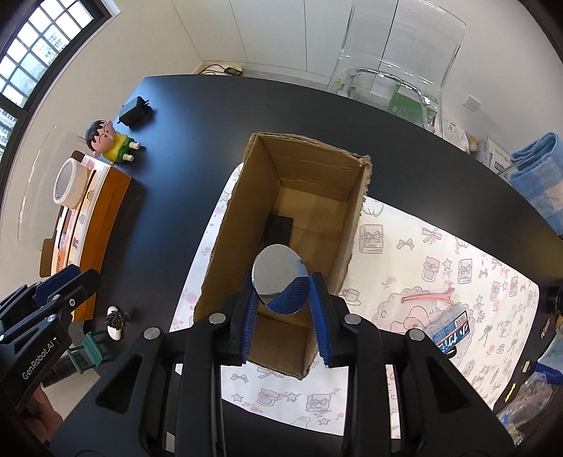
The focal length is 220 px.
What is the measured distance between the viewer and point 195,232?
31.5cm

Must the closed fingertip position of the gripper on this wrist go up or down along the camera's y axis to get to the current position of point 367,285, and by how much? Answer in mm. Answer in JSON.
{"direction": "down", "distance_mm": 50}

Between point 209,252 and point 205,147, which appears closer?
point 209,252

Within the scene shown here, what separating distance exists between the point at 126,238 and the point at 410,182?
502 millimetres

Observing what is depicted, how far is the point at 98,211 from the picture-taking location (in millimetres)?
291

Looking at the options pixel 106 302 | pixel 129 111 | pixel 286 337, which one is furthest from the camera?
pixel 129 111

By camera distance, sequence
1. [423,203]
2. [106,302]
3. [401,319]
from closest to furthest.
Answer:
[401,319]
[423,203]
[106,302]

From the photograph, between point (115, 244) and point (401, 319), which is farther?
point (115, 244)

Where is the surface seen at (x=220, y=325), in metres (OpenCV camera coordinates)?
(-0.023, 0.038, 0.073)

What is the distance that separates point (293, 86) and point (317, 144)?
0.26 meters

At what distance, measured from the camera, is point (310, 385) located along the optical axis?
255 mm

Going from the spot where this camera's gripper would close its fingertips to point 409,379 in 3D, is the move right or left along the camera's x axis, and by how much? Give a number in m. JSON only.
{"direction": "right", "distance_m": 0.039}

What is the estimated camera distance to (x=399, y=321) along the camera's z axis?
0.26m

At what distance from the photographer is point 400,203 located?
290 mm

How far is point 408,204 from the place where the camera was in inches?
11.34

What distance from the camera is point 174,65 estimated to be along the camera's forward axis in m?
1.06

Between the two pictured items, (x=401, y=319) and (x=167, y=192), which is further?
(x=167, y=192)

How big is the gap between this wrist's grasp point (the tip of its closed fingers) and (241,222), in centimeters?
9.3

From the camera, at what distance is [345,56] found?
650 mm

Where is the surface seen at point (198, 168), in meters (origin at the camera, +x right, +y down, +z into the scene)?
(-0.138, -0.091, 0.336)

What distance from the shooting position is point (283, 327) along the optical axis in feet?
0.82

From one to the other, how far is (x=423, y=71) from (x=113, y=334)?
58.19 inches

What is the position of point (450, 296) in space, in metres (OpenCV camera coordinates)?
(0.268, 0.116, 0.253)

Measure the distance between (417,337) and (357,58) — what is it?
37.43 inches

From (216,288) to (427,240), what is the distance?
0.970ft

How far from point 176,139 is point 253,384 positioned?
444 millimetres

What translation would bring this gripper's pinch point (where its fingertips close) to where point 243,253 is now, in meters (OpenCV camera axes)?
(-0.043, -0.003, 0.101)
